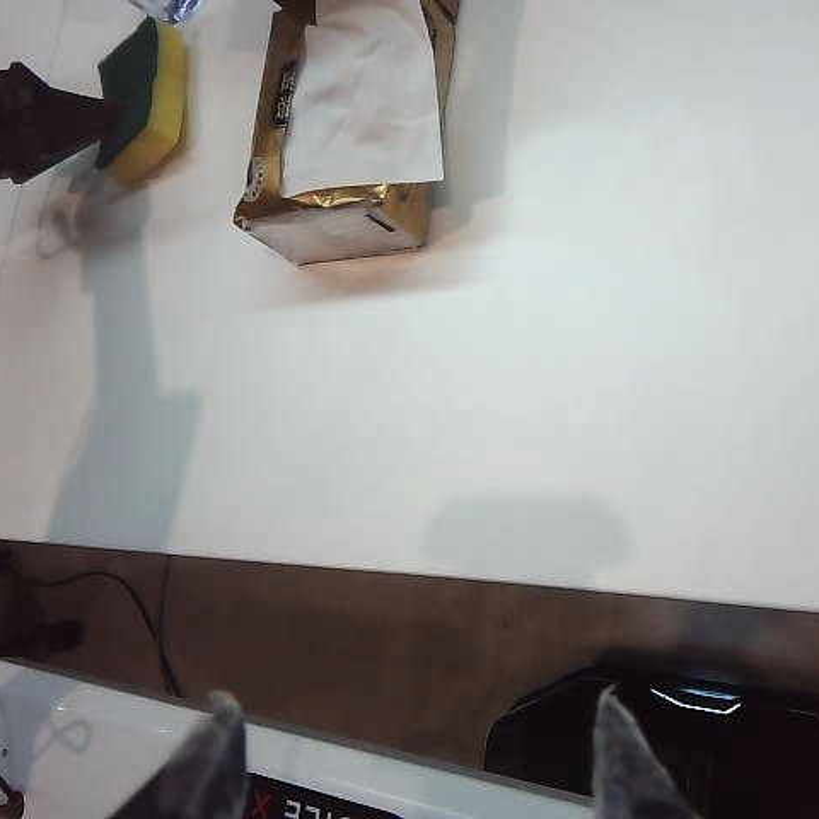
Input: Report fingertip-to-tissue pack seen at (x=340, y=137) range. Round it.
Output: Approximately 36 cm
